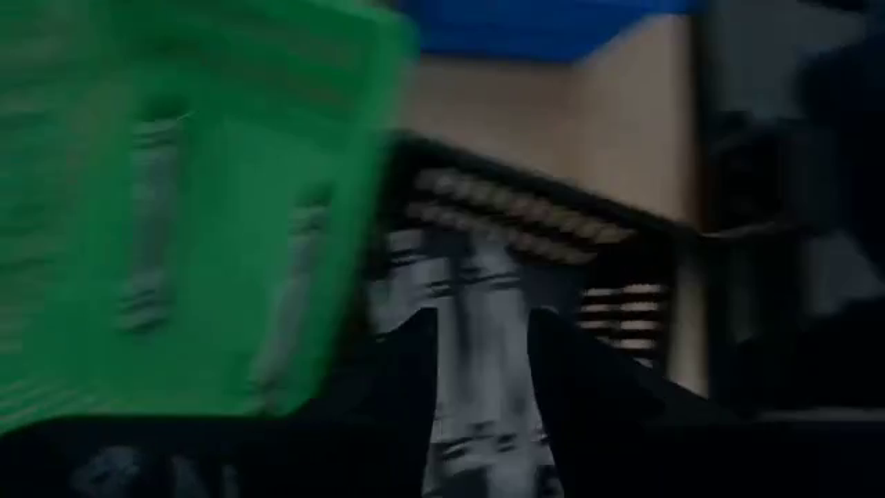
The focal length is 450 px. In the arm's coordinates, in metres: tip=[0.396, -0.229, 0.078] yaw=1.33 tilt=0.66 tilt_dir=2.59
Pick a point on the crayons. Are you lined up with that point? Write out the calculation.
Crayons: at (477, 346)
Spot straight below the gripper: (429, 350)
Gap right in the image ≈ 0.017 m
Gap up in the image ≈ 0.001 m
Image right, in the arm's axes = (cos(yaw), sin(yaw)) = (cos(1.33), sin(1.33)) = (0.238, 0.971)
Image up, in the arm's axes = (-sin(yaw), cos(yaw)) = (-0.971, 0.238)
Move = gap right × image right + gap up × image up = 0.017 × (0.238, 0.971) + 0.001 × (-0.971, 0.238) = (0.003, 0.017) m
New position = tip + move = (0.396, -0.229) + (0.003, 0.017) = (0.399, -0.212) m
Length of the move = √(0.003² + 0.017²) = 0.017 m
Lined up (within 0.02 m)? 0.017 < 0.02, so yes
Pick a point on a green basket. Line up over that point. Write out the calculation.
Green basket: at (180, 194)
Spot straight below the gripper: (429, 350)
Gap right in the image ≈ -0.098 m
Gap up in the image ≈ 0.057 m
Image right, in the arm's axes = (cos(yaw), sin(yaw)) = (cos(1.33), sin(1.33)) = (0.238, 0.971)
Image up, in the arm's axes = (-sin(yaw), cos(yaw)) = (-0.971, 0.238)
Move = gap right × image right + gap up × image up = -0.098 × (0.238, 0.971) + 0.057 × (-0.971, 0.238) = (-0.079, -0.082) m
New position = tip + move = (0.396, -0.229) + (-0.079, -0.082) = (0.317, -0.311) m
Length of the move = √((-0.079)² + (-0.082)²) = 0.114 m
Lined up before the move (within 0.02 m)? 0.114 ≥ 0.02, so no
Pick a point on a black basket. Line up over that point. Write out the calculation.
Black basket: at (609, 277)
Spot straight below the gripper: (429, 350)
Gap right in the image ≈ 0.069 m
Gap up in the image ≈ 0.028 m
Image right, in the arm's axes = (cos(yaw), sin(yaw)) = (cos(1.33), sin(1.33)) = (0.238, 0.971)
Image up, in the arm's axes = (-sin(yaw), cos(yaw)) = (-0.971, 0.238)
Move = gap right × image right + gap up × image up = 0.069 × (0.238, 0.971) + 0.028 × (-0.971, 0.238) = (-0.011, 0.074) m
New position = tip + move = (0.396, -0.229) + (-0.011, 0.074) = (0.385, -0.155) m
Length of the move = √((-0.011)² + 0.074²) = 0.075 m
Lined up before the move (within 0.02 m)? 0.075 ≥ 0.02, so no
